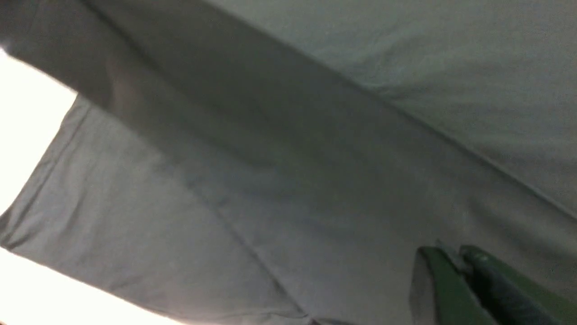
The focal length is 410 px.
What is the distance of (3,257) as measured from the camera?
1.397 ft

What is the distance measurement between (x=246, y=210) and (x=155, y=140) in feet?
0.455

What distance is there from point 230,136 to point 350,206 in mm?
143

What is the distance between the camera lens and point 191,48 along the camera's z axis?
468mm

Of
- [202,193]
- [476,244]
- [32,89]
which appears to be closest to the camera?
[476,244]

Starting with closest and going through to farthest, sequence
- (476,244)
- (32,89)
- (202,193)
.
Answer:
(476,244), (202,193), (32,89)

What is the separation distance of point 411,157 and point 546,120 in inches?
4.37

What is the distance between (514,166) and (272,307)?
22.6cm

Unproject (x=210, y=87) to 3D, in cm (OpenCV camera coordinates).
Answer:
(-9.3, -8.9, 44.1)

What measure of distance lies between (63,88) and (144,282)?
0.924ft

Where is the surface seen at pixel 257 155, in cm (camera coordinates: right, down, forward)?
(-3.8, -1.4, 39.5)

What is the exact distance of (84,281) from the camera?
1.276 ft

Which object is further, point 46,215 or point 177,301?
point 46,215

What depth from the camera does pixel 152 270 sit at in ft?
1.230

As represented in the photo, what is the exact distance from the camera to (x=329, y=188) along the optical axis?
1.189 feet

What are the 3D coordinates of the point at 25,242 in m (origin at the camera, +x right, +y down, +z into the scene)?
(-0.282, 0.075, 0.427)

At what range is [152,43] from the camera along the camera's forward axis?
1.582 feet

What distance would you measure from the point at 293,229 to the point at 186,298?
0.110 meters

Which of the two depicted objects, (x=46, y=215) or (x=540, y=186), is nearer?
(x=540, y=186)

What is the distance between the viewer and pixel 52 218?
0.430m

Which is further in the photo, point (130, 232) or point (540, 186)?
point (130, 232)

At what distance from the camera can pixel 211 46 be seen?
46.2 centimetres

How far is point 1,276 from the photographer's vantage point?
417 mm
